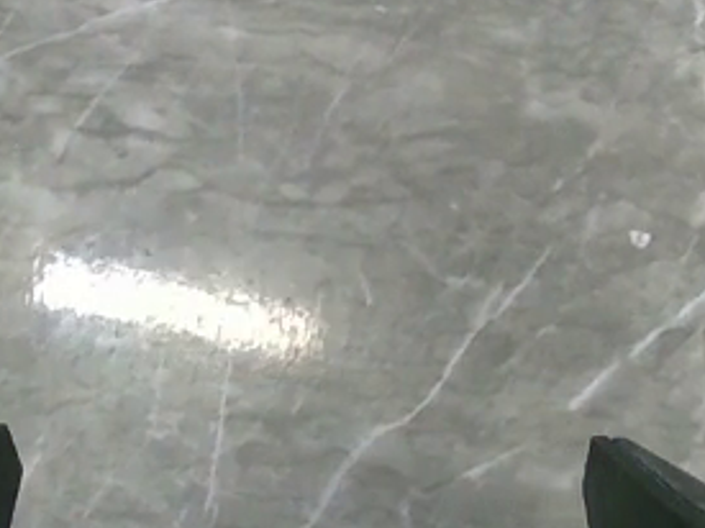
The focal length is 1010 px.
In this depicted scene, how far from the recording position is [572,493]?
0.352 metres

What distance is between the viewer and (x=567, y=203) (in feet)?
1.197

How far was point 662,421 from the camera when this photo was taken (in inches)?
14.09

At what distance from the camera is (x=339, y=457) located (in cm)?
34.5

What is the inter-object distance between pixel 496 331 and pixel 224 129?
0.119 metres

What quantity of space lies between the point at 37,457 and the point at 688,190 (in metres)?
0.250

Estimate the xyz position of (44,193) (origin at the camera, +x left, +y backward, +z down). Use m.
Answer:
(0.106, -0.347, -0.024)

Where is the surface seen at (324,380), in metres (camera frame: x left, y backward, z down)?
(0.010, -0.348, 0.041)

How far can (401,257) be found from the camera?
356 mm

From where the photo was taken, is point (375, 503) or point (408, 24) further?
point (408, 24)

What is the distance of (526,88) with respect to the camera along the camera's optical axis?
1.210 feet

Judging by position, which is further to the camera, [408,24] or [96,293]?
[408,24]

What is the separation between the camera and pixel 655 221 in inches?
14.45

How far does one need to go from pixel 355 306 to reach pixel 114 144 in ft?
0.331

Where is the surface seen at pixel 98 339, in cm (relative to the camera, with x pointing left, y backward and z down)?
(8.7, -34.3, 2.6)

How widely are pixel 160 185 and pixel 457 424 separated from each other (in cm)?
13.3

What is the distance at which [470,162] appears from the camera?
0.363 meters

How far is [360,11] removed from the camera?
366 mm

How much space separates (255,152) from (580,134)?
0.386 feet

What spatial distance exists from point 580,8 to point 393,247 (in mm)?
113
